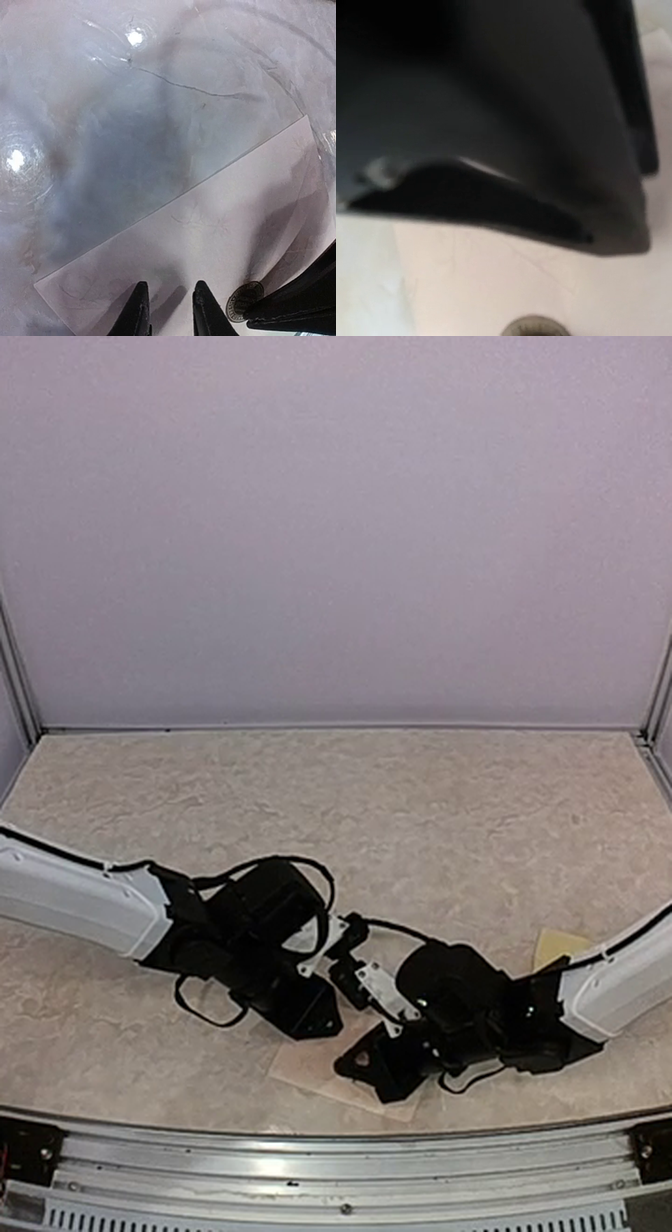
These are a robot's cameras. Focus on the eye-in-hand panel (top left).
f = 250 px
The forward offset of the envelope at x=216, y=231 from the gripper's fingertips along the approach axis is 0.022 m.
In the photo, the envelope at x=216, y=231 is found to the right of the gripper.
